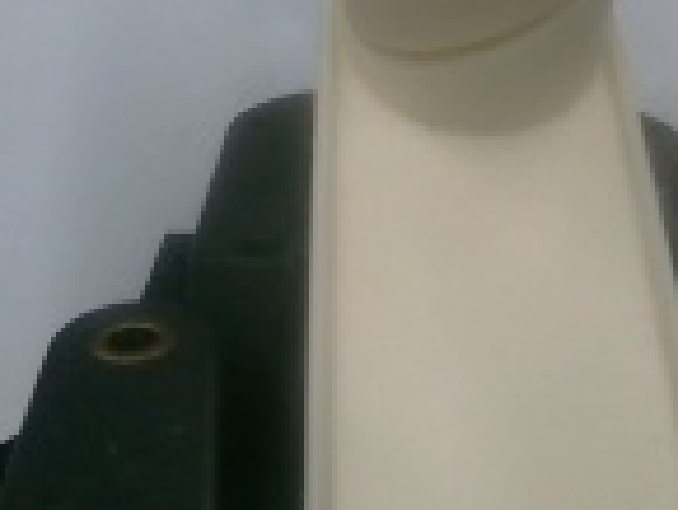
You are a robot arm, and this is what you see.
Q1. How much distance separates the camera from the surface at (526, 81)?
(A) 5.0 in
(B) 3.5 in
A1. (B)

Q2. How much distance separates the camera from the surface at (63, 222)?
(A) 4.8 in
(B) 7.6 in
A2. (B)

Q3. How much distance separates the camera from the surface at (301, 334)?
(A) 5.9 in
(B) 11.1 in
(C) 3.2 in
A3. (C)

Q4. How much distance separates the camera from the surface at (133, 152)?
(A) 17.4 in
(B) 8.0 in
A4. (B)

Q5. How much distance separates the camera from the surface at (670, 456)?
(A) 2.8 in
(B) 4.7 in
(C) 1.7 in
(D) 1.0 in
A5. (A)

